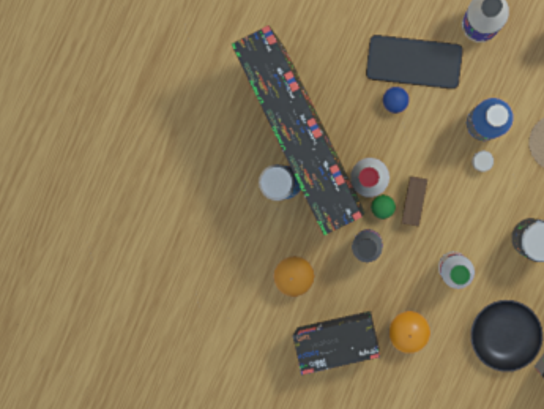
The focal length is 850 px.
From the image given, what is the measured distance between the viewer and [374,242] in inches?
50.34

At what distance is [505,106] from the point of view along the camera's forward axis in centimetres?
122.7

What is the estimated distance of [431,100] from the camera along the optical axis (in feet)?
4.468

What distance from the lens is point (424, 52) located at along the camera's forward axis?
1353 mm

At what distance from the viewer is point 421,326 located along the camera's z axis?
4.337 feet

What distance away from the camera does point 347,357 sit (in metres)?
1.316

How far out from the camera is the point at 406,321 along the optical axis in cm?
132.4

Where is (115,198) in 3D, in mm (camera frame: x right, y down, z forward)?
(-252, -11, 1433)

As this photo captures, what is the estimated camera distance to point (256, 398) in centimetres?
141.3

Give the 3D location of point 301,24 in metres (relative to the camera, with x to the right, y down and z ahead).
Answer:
(0.050, -0.293, 1.386)

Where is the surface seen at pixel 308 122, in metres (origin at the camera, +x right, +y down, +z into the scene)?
(0.052, -0.115, 1.192)

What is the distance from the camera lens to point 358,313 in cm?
138.3
